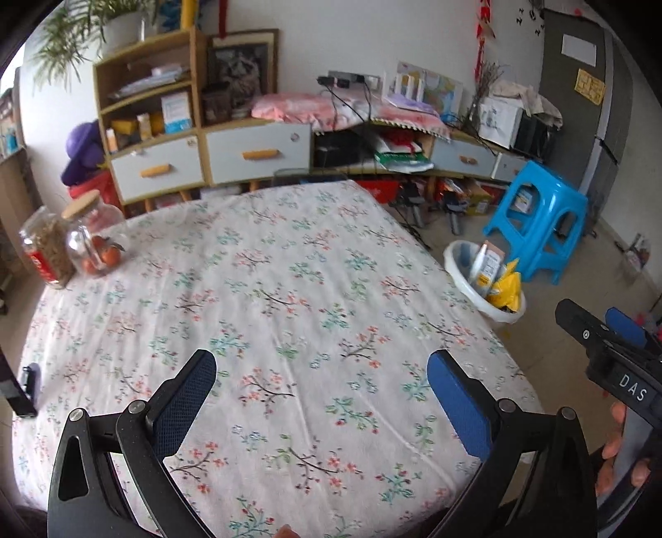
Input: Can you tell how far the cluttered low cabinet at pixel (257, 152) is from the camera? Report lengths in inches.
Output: 31 inches
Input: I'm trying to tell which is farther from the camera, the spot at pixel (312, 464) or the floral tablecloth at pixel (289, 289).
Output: the floral tablecloth at pixel (289, 289)
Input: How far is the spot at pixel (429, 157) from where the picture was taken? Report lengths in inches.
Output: 39 inches
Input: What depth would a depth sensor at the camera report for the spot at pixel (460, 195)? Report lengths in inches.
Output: 43 inches
